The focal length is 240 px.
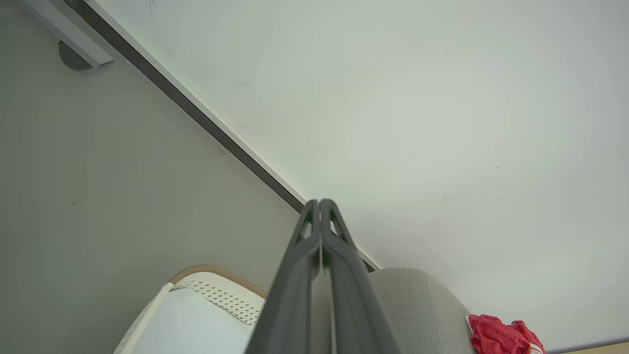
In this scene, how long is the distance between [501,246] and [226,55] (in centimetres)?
106.7

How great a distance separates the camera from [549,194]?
693 millimetres

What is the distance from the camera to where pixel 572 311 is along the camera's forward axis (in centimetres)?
102.2

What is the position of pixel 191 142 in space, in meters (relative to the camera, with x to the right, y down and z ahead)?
(-0.343, -0.123, 0.656)

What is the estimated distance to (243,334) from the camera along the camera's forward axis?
464 mm

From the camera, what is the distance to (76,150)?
438 millimetres

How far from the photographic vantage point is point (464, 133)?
2.042 feet

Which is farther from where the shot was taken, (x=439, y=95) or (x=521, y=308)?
(x=521, y=308)

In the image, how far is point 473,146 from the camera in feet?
2.099

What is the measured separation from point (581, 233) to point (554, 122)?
469mm

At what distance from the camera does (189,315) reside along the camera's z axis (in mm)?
406

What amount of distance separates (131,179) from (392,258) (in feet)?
2.949

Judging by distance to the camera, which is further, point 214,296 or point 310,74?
point 310,74

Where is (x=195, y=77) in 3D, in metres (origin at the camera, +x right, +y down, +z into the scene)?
(-0.319, -0.289, 0.627)

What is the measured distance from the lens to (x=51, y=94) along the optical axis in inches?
17.39

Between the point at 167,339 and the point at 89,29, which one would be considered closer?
the point at 167,339

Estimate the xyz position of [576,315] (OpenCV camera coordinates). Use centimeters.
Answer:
(120.7, 59.7, 103.9)

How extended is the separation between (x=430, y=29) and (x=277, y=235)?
653mm

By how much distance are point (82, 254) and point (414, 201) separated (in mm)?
814

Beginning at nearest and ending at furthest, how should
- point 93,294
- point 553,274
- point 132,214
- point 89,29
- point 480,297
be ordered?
point 93,294
point 132,214
point 89,29
point 553,274
point 480,297

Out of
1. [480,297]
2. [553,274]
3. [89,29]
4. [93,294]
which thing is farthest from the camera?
[480,297]

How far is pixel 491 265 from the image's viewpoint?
2.990 ft

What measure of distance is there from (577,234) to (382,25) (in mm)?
921
